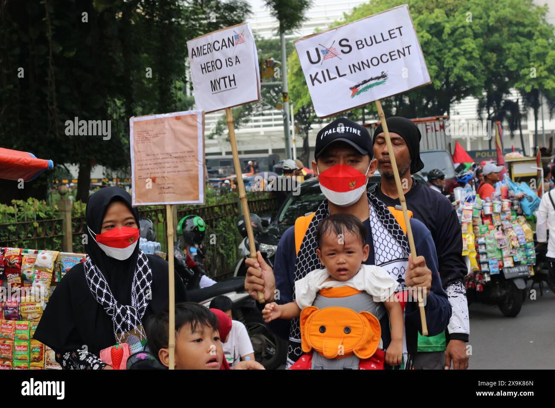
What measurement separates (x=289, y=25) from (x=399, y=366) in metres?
8.45

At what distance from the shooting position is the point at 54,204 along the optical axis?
25.2 feet

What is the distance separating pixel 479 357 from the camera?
24.0 ft

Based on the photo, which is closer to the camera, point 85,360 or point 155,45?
point 85,360

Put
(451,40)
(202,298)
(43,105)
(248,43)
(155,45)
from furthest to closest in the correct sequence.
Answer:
(451,40)
(155,45)
(43,105)
(202,298)
(248,43)

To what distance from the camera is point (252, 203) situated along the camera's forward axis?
1240cm

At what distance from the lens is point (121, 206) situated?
3.38 m

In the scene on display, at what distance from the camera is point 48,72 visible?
31.7ft

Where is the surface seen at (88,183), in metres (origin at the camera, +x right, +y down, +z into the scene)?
(-3.35, -0.37, 12.05)

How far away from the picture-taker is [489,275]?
29.9 ft

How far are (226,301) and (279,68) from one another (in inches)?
555

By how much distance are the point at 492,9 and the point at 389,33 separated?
3968 centimetres

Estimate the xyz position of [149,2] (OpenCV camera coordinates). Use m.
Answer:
(-2.13, -3.36, 11.34)

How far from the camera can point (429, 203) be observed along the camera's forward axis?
360cm

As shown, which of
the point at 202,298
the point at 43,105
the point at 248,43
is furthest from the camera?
the point at 43,105

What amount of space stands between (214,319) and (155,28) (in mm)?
9674

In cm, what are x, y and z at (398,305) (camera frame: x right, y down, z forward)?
(47, 40, 267)

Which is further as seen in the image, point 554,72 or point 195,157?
point 554,72

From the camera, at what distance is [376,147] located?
12.9ft

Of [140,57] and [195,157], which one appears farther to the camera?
[140,57]

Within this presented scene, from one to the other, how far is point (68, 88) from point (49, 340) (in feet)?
24.5

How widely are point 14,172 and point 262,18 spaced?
9.79 m

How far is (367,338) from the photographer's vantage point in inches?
102
